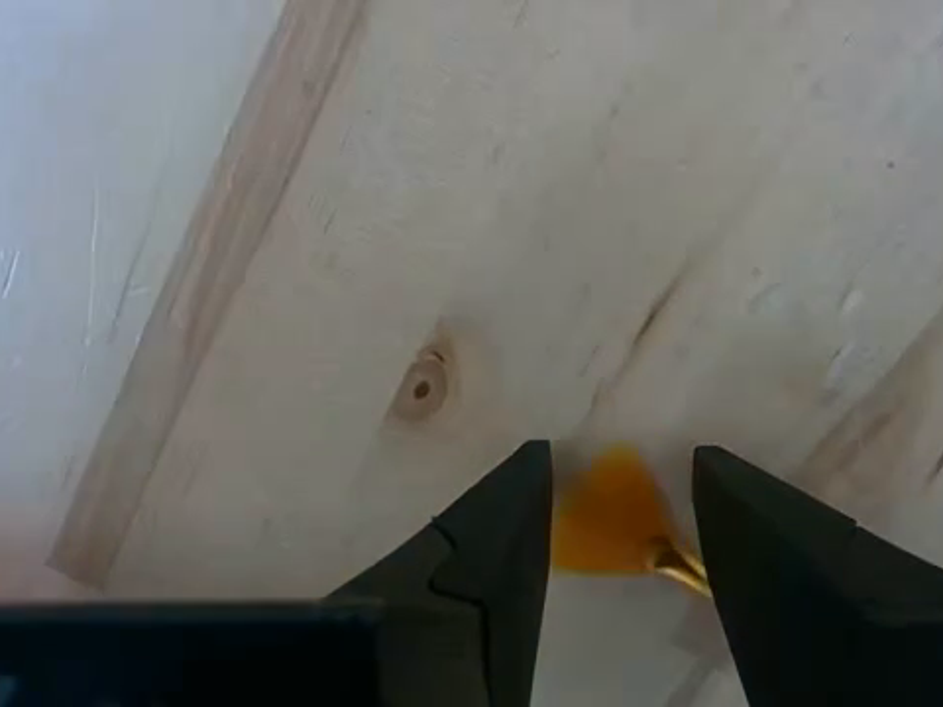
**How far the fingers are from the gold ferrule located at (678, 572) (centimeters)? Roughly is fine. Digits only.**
2

